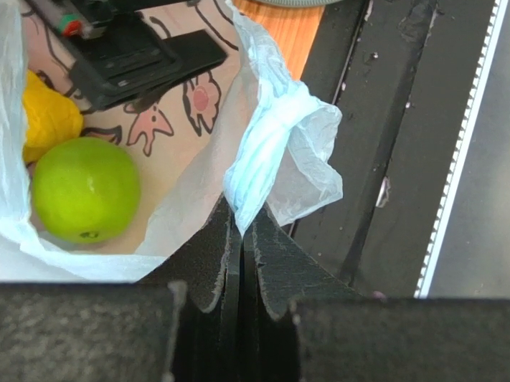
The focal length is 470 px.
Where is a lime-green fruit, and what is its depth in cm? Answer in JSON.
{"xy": [87, 178], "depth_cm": 33.1}
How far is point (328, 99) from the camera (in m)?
0.430
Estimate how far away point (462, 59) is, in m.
0.439
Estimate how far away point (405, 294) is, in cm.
40.1
